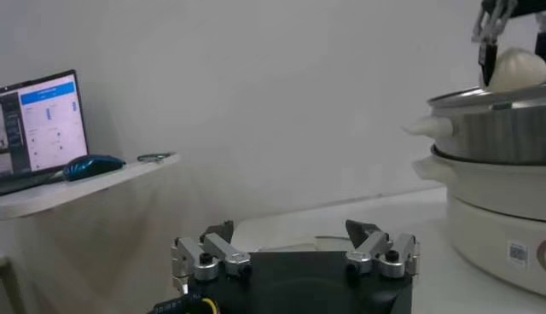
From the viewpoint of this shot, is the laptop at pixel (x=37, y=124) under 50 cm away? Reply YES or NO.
NO
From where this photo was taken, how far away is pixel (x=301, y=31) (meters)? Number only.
0.657
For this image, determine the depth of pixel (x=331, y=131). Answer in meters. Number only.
0.687
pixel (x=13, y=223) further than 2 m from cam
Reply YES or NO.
NO
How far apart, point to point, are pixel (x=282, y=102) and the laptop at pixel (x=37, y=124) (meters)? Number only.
0.638
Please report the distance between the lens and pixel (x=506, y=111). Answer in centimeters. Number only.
27.4
